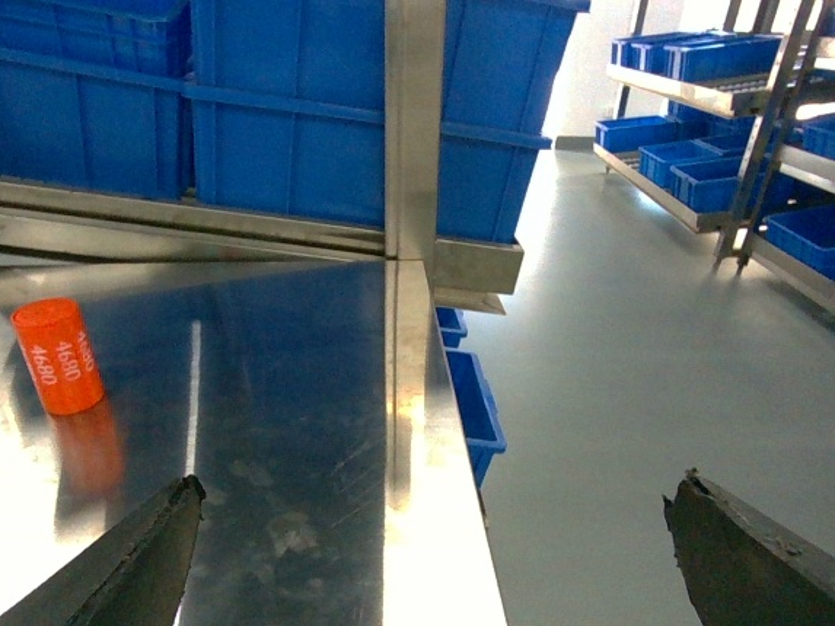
the capacitor max extent (meters): 0.09
